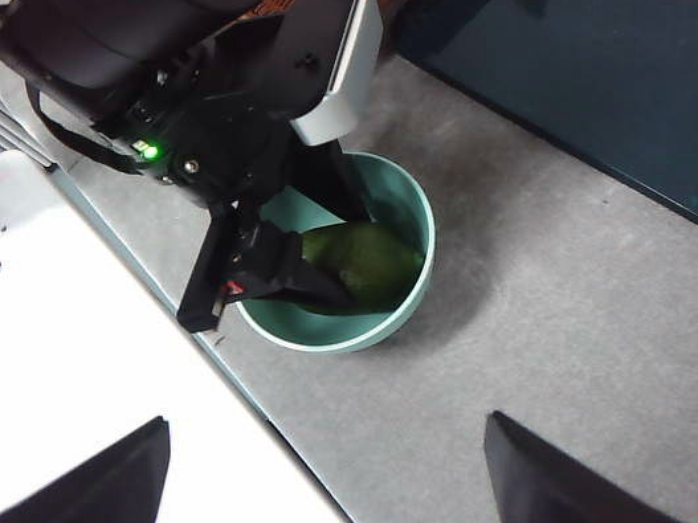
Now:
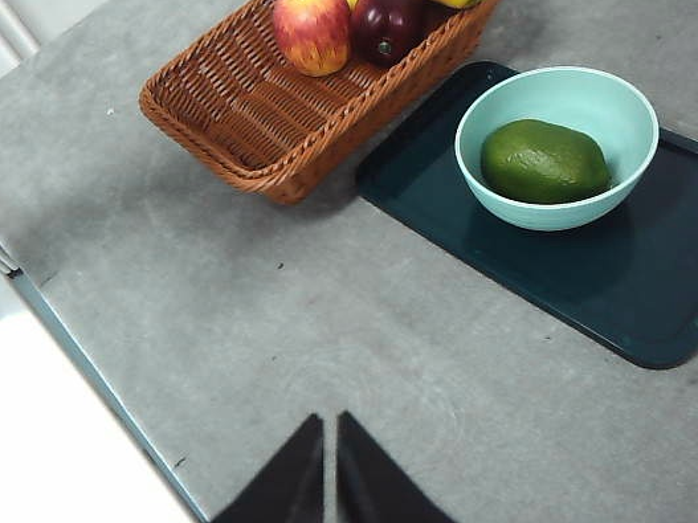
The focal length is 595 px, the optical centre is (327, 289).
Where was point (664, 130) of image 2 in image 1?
out of view
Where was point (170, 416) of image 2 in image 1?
hidden
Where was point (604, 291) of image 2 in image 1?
[672, 147]
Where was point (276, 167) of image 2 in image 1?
hidden
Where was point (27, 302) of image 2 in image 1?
[58, 188]
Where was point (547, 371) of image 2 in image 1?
[602, 238]
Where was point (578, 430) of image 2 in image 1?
[633, 299]
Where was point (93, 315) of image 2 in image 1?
[123, 199]
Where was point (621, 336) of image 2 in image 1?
[688, 196]
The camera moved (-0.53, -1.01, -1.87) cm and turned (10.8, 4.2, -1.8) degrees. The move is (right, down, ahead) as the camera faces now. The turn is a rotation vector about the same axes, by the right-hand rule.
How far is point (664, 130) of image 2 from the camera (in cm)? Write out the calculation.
In image 1: out of view, so can't triangulate
Estimated depth ≈ 42.4 cm
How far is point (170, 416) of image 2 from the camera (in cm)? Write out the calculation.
In image 1: hidden, so can't triangulate
Estimated depth ≈ 41.4 cm
